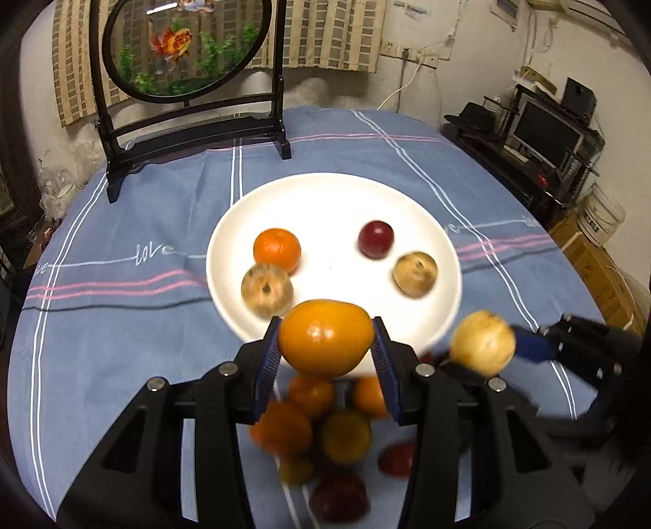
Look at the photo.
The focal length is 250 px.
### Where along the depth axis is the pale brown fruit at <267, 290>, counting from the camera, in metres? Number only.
0.20

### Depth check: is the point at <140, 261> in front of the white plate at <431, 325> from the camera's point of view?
No

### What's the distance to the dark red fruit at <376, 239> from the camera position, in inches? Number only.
10

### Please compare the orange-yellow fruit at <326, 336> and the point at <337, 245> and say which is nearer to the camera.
orange-yellow fruit at <326, 336>

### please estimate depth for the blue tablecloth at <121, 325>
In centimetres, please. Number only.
18

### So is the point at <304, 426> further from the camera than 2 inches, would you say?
Yes

